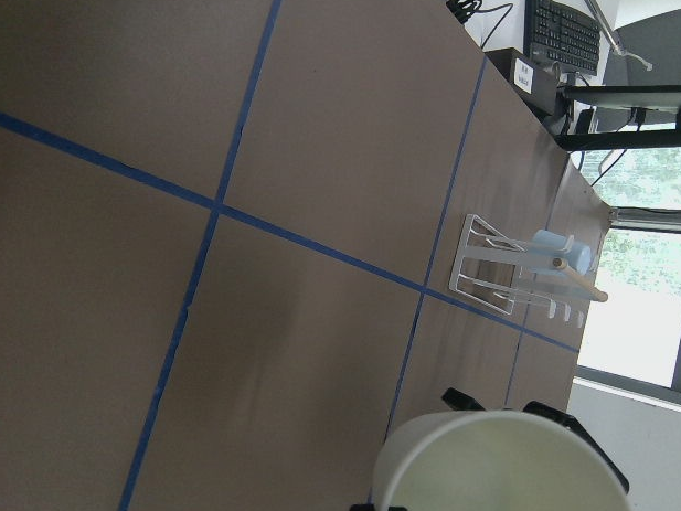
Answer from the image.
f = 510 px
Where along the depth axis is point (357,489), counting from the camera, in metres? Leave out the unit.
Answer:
0.732
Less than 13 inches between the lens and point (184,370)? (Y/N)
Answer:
N
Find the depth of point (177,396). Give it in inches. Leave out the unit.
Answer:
19.8
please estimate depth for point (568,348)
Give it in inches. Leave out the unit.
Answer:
51.6
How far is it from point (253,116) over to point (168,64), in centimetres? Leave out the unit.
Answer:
9.9
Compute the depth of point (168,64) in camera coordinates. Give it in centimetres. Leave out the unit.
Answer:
45.7
